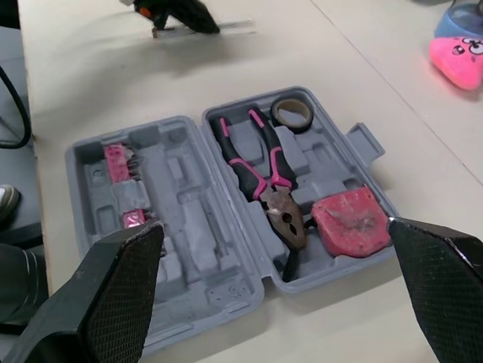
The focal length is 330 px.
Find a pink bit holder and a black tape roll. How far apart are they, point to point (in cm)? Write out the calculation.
Pink bit holder: pixel (468, 61), depth ≈ 37.9 cm
Black tape roll: pixel (292, 105), depth ≈ 34.8 cm
Offset in the image plane ≈ 21.7 cm
Depth offset = 37.9 − 34.8 = 3.1 cm
Straight-line distance = √(offset in the image plane² + depth offset²) = √(21.7² + 3.1²) = 21.9 cm
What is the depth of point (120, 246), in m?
0.073
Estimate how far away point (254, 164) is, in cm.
31.3
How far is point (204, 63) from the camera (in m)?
0.399
